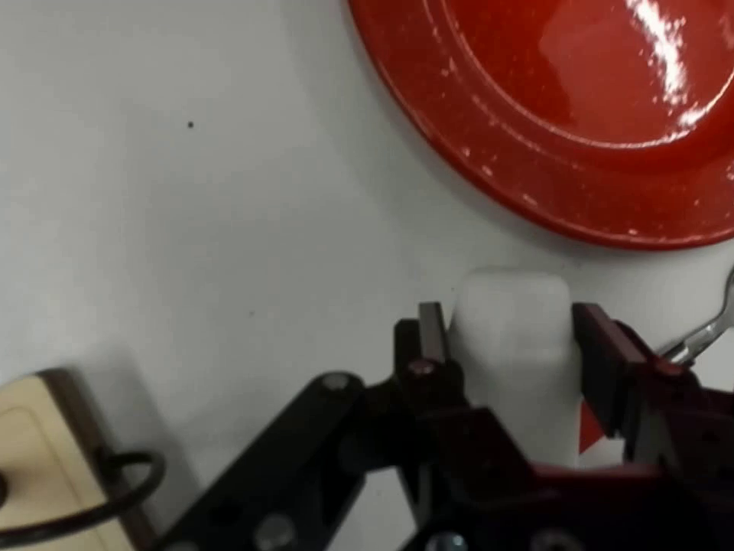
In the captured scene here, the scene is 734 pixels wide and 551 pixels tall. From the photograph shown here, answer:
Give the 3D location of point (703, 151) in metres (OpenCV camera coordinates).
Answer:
(0.147, -0.054, 0.237)

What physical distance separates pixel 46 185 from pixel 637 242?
0.728 feet

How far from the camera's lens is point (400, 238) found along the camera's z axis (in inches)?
8.94

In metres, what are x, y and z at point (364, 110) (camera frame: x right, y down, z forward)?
(-0.001, -0.067, 0.228)

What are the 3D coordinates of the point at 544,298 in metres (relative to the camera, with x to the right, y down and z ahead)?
(0.048, 0.006, 0.150)

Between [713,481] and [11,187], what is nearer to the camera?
[713,481]

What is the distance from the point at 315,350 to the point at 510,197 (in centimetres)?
9.6

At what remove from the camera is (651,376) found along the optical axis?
0.400 ft

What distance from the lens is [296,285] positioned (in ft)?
0.72

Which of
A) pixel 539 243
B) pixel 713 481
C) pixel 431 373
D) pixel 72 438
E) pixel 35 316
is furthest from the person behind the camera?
pixel 539 243

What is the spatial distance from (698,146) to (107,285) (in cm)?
24.8

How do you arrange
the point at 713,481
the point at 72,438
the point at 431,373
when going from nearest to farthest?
the point at 713,481 → the point at 431,373 → the point at 72,438

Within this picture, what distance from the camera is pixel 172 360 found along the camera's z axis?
0.687 ft

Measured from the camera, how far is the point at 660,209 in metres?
0.22

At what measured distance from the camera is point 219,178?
0.22 m

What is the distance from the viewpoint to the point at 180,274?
0.21 meters

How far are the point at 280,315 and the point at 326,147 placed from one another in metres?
0.07

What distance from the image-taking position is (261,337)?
21.5cm

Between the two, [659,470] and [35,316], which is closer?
[659,470]

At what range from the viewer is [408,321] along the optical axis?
161 mm

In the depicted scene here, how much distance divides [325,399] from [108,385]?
0.12 m

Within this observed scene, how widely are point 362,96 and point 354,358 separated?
0.10 meters

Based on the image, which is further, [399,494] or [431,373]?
[399,494]
